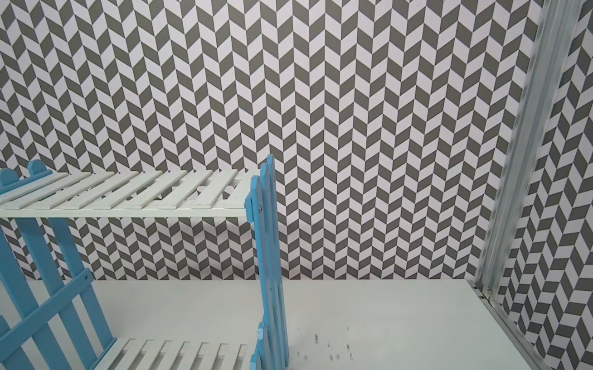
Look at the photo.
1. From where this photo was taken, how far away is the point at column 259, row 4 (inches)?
It's about 20.0 in away.
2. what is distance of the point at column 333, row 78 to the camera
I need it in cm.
The camera is 54.0 cm from the point at column 333, row 78.
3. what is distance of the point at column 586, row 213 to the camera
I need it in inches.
Somewhere near 17.2 in.
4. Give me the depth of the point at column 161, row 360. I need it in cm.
Approximately 42.3 cm.
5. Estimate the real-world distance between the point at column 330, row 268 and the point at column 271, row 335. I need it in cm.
Estimated: 35.2 cm.
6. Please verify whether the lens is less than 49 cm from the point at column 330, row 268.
No.
